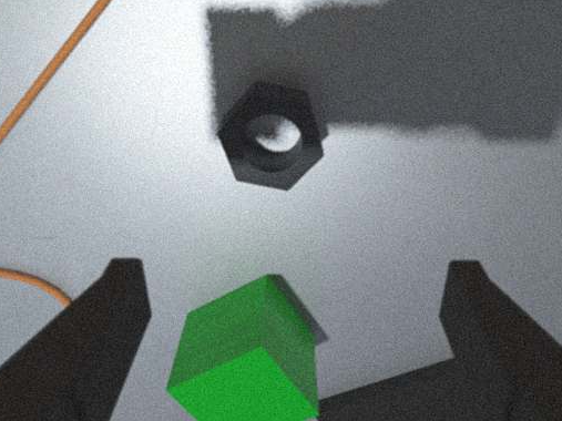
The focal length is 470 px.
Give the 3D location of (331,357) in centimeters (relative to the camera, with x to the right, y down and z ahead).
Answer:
(3.0, 8.5, 27.3)

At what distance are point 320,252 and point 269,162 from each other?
60 millimetres

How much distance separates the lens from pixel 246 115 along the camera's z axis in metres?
0.181

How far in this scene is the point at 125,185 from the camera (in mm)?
220

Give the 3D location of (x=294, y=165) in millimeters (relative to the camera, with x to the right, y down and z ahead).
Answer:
(6, -19, 192)

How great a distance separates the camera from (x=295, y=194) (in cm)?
22.1

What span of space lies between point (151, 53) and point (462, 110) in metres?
0.135

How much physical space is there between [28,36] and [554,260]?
26.7 cm

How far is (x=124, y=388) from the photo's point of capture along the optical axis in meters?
0.286

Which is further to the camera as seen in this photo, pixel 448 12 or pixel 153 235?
pixel 153 235

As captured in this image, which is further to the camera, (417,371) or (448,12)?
(417,371)

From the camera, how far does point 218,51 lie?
0.621 feet

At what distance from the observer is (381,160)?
21.2cm

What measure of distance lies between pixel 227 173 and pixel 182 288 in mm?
72

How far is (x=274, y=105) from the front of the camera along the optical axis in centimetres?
17.9

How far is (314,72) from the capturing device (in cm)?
19.3

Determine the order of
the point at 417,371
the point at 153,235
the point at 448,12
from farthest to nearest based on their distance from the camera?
the point at 417,371, the point at 153,235, the point at 448,12
